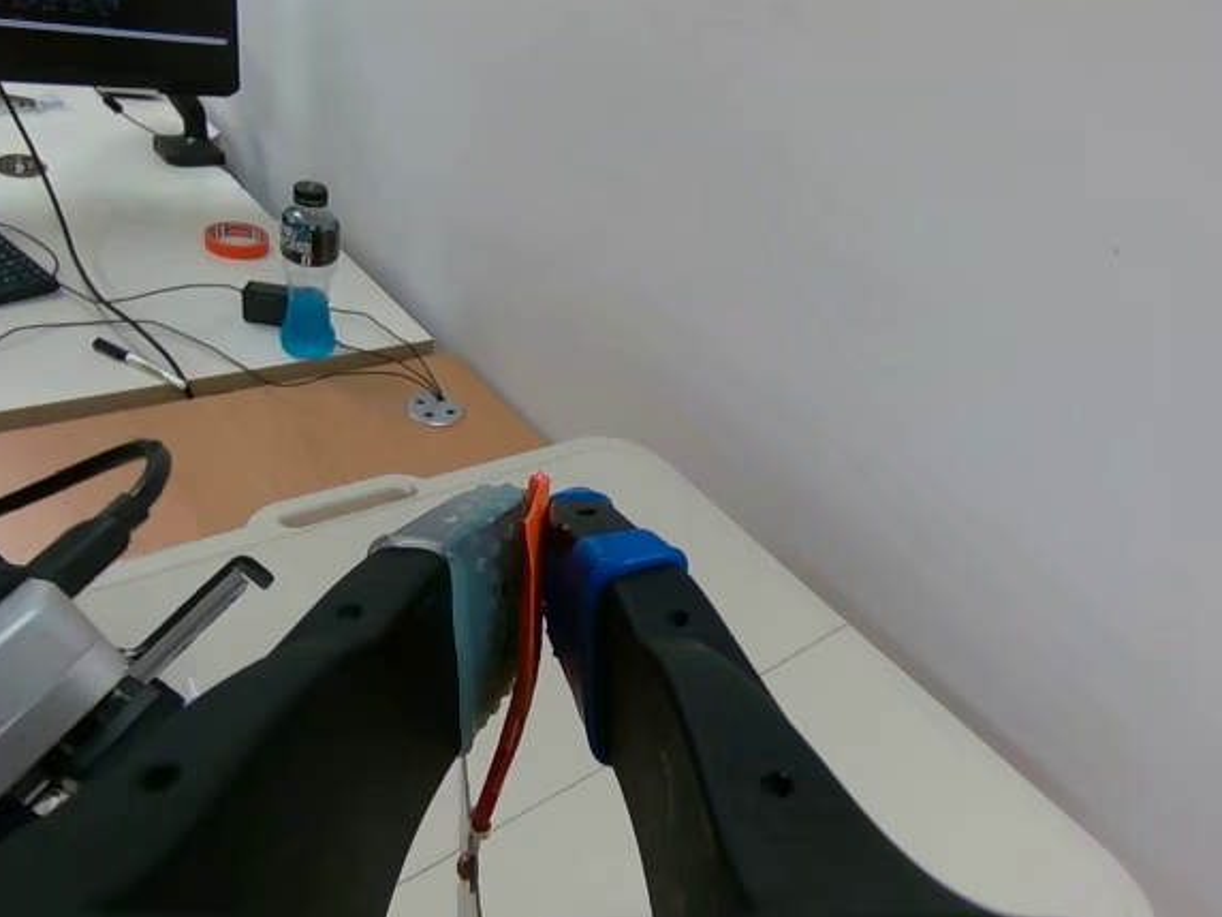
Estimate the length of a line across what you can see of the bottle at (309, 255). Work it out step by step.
Physical size ≈ 22.2 cm
Edge pixels: (309, 182), (309, 358)
Size in the image = 358 - 182 = 176 px
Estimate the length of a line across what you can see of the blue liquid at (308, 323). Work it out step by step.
Physical size ≈ 8.8 cm
Edge pixels: (308, 289), (308, 358)
Size in the image = 358 - 289 = 69 px
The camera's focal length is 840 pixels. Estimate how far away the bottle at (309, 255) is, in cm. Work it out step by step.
Depth = focal length * physical size / size in the image = 840 * 22.2 / 176 = 106.0 cm
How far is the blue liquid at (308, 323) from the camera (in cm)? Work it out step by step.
Depth = focal length * physical size / size in the image = 840 * 8.8 / 69 = 107.1 cm
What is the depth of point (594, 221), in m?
0.906
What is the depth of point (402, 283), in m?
1.251
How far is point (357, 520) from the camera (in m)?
0.599
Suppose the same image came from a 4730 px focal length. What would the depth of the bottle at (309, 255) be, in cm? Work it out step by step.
Depth = focal length * physical size / size in the image = 4730 * 22.2 / 176 = 596.6 cm
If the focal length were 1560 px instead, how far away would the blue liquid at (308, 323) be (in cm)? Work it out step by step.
Depth = focal length * physical size / size in the image = 1560 * 8.8 / 69 = 199.0 cm
